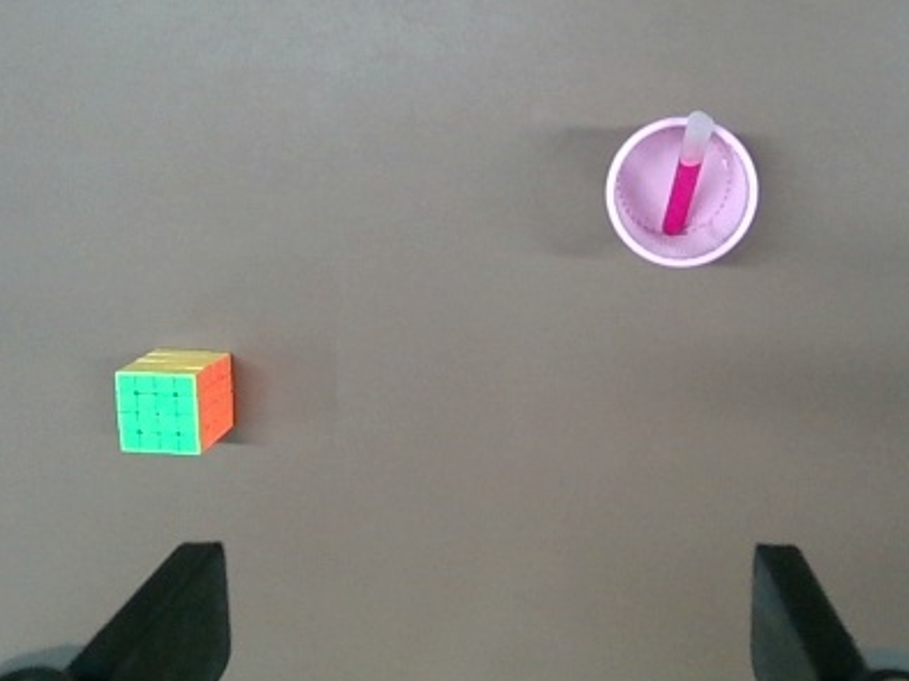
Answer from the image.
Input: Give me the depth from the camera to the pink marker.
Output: The pink marker appears at a camera distance of 0.543 m.
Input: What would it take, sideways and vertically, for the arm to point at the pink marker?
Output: The gripper is lined up with the pink marker once it moves 0.104 m right and 0.111 m up.
